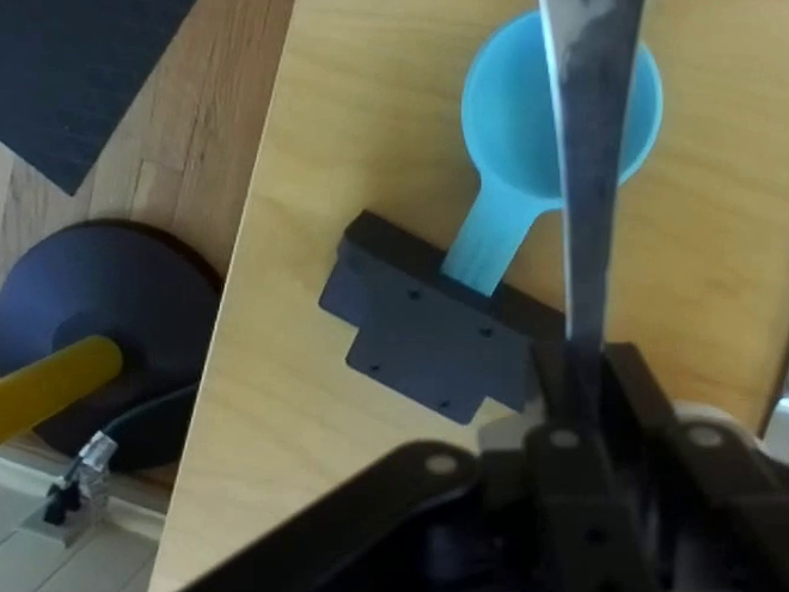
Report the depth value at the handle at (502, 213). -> 0.33 meters.
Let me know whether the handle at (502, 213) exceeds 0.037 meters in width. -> No.
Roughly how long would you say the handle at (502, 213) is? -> 0.04 meters.
